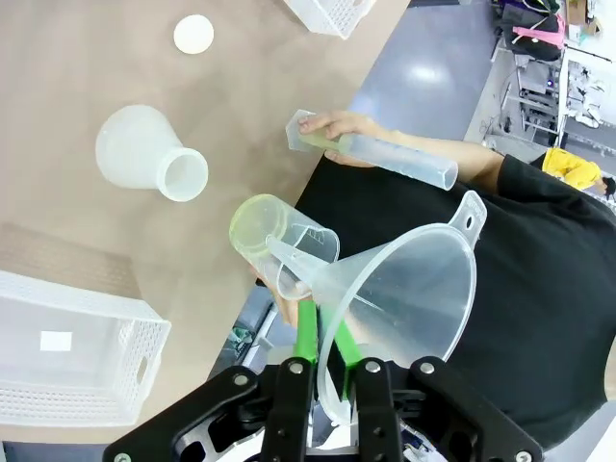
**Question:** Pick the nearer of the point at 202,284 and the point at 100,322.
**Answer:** point at 100,322

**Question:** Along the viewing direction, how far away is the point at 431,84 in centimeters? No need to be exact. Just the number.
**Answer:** 250

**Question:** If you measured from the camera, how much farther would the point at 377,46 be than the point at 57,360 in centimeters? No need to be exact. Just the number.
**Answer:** 23

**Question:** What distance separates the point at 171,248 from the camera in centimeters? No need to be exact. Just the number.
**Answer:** 49

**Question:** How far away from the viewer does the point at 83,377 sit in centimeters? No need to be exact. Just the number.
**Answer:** 44

